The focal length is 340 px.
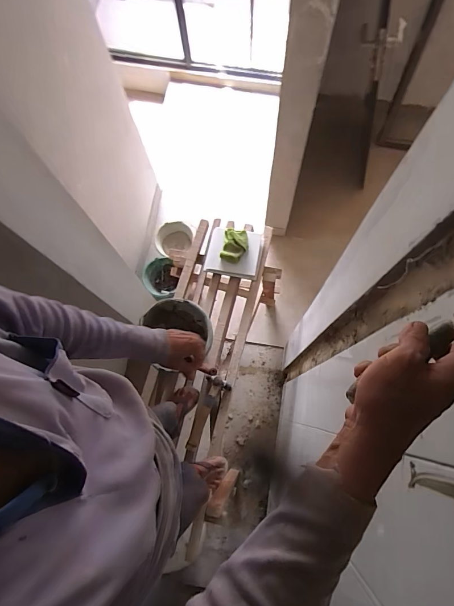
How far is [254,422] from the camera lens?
1984mm

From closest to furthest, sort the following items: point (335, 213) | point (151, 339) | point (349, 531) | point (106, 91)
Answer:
point (349, 531), point (151, 339), point (106, 91), point (335, 213)

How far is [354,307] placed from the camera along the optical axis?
2.465ft

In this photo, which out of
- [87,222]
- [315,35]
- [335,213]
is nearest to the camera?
[87,222]

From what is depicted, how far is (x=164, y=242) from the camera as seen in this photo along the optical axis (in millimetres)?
2128

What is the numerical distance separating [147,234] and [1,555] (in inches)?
81.31

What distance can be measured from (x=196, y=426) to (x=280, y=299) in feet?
3.656

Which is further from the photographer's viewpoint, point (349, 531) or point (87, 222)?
point (87, 222)

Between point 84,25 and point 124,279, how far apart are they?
84.4 cm

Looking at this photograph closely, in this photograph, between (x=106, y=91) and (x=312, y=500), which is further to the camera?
(x=106, y=91)

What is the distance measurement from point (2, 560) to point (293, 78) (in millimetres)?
1547

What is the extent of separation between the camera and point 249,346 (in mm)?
2076

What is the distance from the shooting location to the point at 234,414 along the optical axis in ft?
6.546

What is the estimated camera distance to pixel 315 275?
1989mm

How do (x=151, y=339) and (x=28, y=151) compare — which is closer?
(x=151, y=339)

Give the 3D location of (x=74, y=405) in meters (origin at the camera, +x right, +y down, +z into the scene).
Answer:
(-0.134, 0.092, 0.300)

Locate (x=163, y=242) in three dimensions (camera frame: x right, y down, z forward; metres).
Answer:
(-0.384, -0.359, 2.140)

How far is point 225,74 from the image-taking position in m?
2.404

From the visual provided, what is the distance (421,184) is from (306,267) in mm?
1451

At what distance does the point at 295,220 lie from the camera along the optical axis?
2.285 m

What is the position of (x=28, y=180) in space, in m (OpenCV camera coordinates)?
(-0.384, -0.235, 0.706)

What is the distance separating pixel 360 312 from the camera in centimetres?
75.9

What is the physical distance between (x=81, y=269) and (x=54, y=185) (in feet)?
0.717
